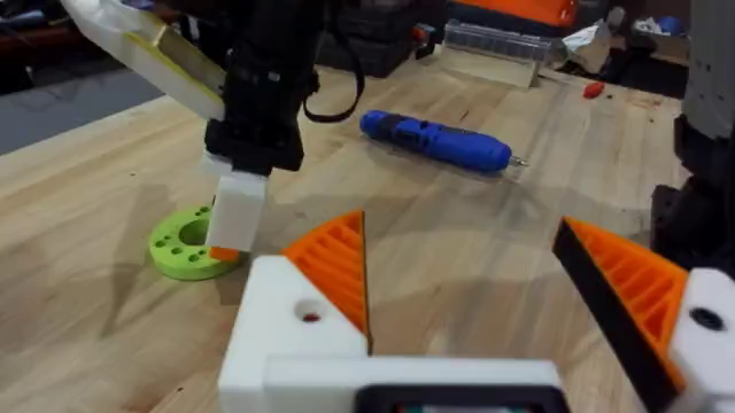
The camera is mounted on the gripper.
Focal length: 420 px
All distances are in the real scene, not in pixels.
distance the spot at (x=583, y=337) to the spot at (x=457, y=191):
21.7 centimeters
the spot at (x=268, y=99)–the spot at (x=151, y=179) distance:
28.4 centimeters
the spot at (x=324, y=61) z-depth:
81.7 centimeters
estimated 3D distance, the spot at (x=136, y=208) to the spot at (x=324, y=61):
50.0 centimeters
